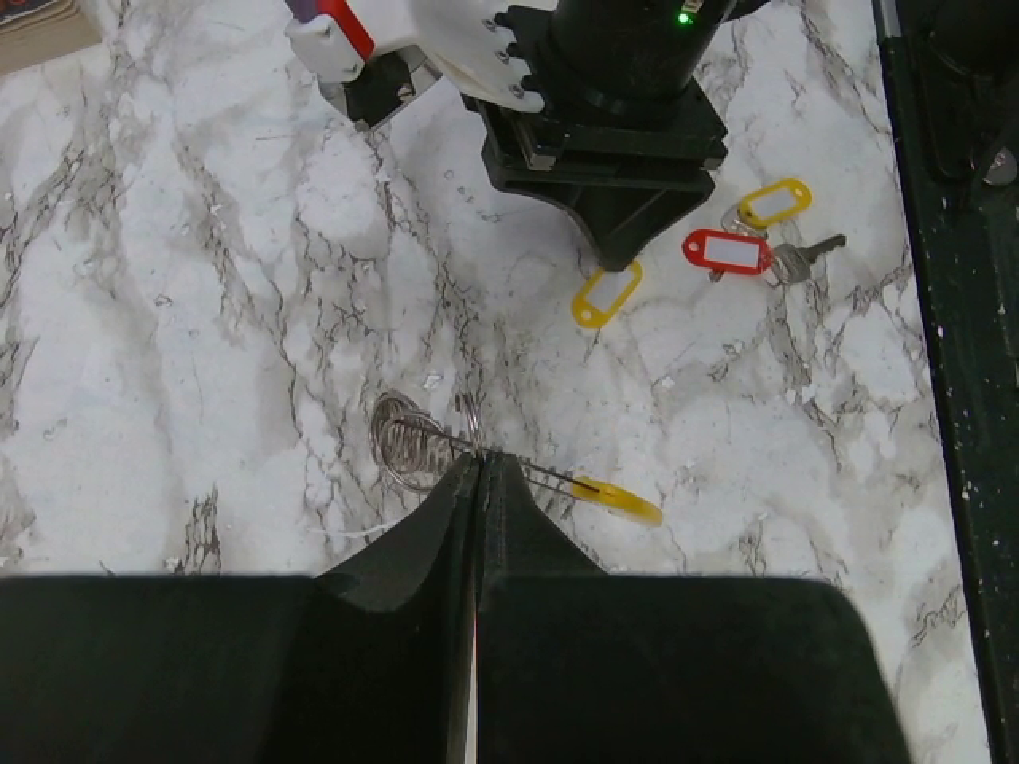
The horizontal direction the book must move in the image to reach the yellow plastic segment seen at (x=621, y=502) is right.
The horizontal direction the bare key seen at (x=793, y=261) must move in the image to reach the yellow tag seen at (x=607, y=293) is left.
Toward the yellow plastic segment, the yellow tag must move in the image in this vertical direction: down.
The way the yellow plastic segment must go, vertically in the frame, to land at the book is up.
